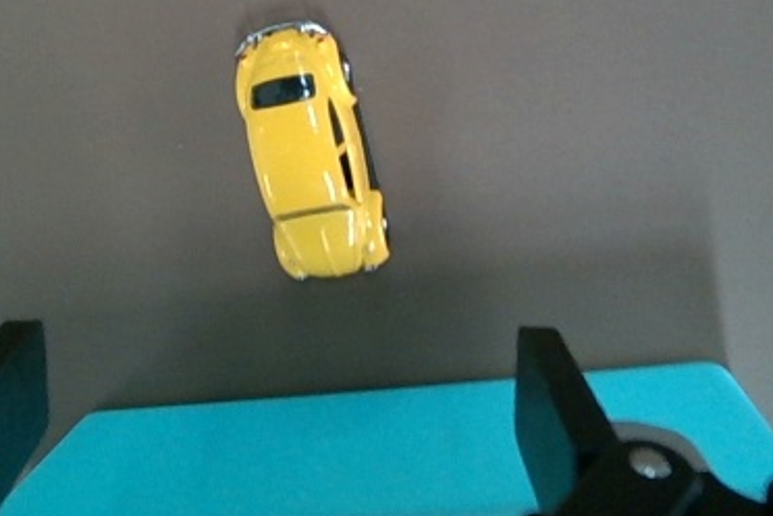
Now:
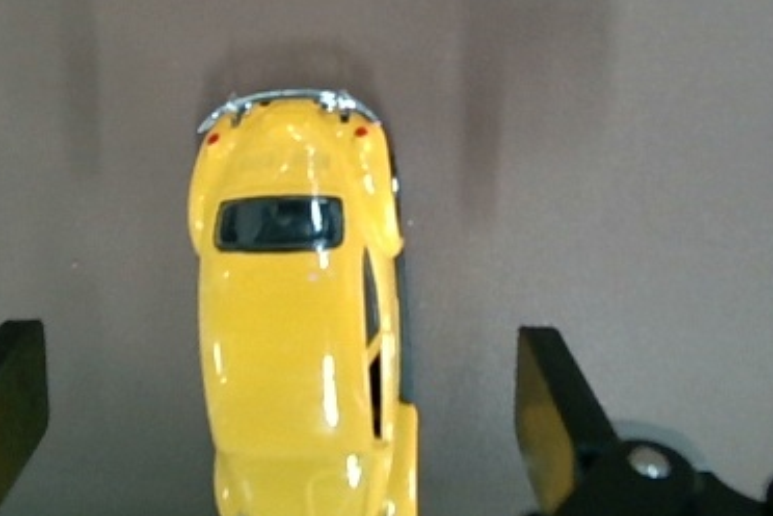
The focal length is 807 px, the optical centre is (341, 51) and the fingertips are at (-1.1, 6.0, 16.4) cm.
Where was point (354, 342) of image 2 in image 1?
[329, 145]
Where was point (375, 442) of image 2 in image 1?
[352, 202]
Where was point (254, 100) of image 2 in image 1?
[262, 33]
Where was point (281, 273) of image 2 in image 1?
[286, 116]
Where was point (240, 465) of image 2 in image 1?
[284, 223]
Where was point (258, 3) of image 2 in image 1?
out of view
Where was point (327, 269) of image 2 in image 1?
[309, 110]
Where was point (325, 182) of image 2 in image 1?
[304, 67]
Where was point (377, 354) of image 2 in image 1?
[344, 152]
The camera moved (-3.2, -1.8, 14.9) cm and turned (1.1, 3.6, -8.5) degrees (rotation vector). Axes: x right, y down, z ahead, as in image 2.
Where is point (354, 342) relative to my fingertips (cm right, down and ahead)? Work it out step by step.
Same point in image 1: (329, 145)
Lens distortion: small
Without the rotation = (329, 145) rotated by (-1.1, -3.6, 8.5) degrees = (263, 154)
Parallax in y = 154 - 342 = -188 px
Pixels from centre = 154 - 51 = 103 px
Depth = (focal length * move down - pixels from centre * move ahead) / parallax = (807 * (-1.8) - 103 * 14.9) / (-188) = (-1452.6 - 1534.7) / (-188) = -2987.3 / (-188) = 15.9 cm
Right of the camera = (x - centre x) * depth / focal length = (354 - 341) * 15.9 / 807 = 0.3 cm
Down from the camera = (y - centre y) * depth / focal length = (342 - 51) * 15.9 / 807 = 5.7 cm
Offset = (right, down, depth) - fingertips = (0.3, 5.7, 15.9) - (-1.1, 6.0, 16.4) = (1.4, -0.3, -0.5) cm
Between the fingers? yes
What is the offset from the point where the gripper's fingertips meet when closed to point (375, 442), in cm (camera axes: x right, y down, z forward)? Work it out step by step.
Same point in image 1: (352, 202)
Lens distortion: small
Without the rotation = (352, 202) rotated by (-1.1, -3.6, 8.5) degrees = (278, 215)
Parallax in y = 215 - 442 = -227 px
Pixels from centre = 215 - 51 = 164 px
Depth = (focal length * move down - pixels from centre * move ahead) / parallax = (807 * (-1.8) - 164 * 14.9) / (-227) = (-1452.6 - 2443.6) / (-227) = -3896.2 / (-227) = 17.2 cm
Right of the camera = (x - centre x) * depth / focal length = (375 - 341) * 17.2 / 807 = 0.7 cm
Down from the camera = (y - centre y) * depth / focal length = (442 - 51) * 17.2 / 807 = 8.3 cm
Offset = (right, down, depth) - fingertips = (0.7, 8.3, 17.2) - (-1.1, 6.0, 16.4) = (1.8, 2.3, 0.8) cm
Between the fingers? no
